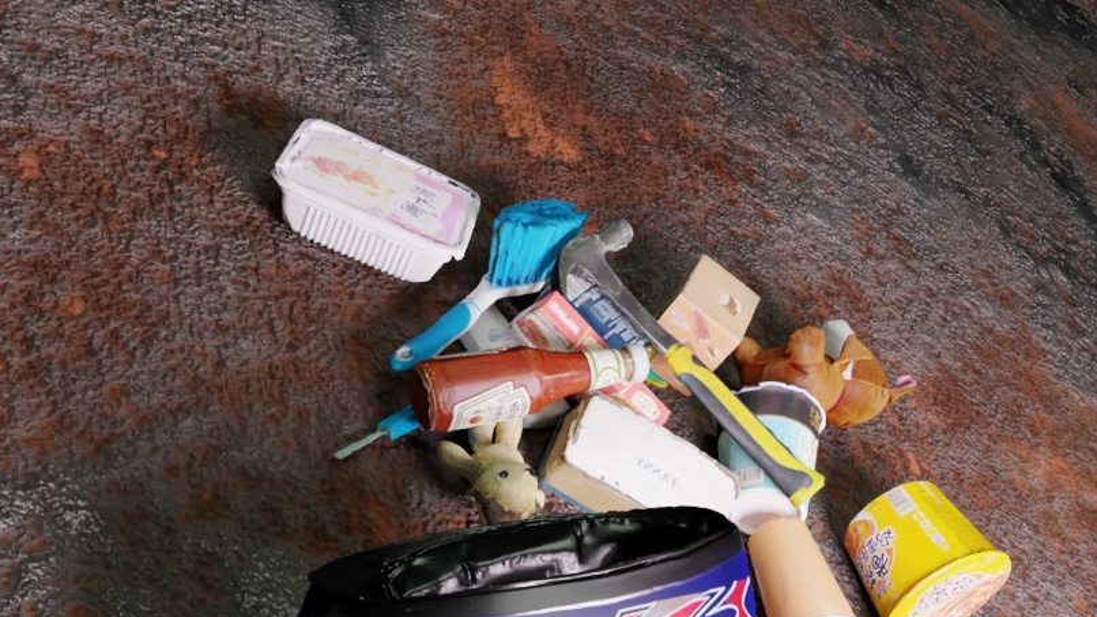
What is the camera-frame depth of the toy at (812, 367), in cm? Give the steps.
Edges: (746, 336), (890, 404)
Actual span parallel to the image plane ≈ 16.6 cm
Apparent span = √((890 - 746)² + (404 - 336)²) = 159 px
Focal length ≈ 1250 px
Distance = focal length · actual span / apparent span = 1250 · 16.6 / 159 = 130.5 cm
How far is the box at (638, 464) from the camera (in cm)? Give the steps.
Edges: (556, 434), (734, 520)
Actual span parallel to the image plane ≈ 17.4 cm
Apparent span = √((734 - 556)² + (520 - 434)²) = 198 px
Distance = focal length · actual span / apparent span = 1250 · 17.4 / 198 = 109.8 cm
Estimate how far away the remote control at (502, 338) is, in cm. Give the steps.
Edges: (476, 321), (554, 422)
Actual span parallel to the image plane ≈ 11.6 cm
Apparent span = √((554 - 476)² + (422 - 321)²) = 128 px
Distance = focal length · actual span / apparent span = 1250 · 11.6 / 128 = 113.3 cm
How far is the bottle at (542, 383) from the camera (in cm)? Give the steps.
Edges: (409, 400), (648, 361)
Actual span parallel to the image plane ≈ 20.1 cm
Apparent span = √((648 - 409)² + (400 - 361)²) = 242 px
Distance = focal length · actual span / apparent span = 1250 · 20.1 / 242 = 103.8 cm
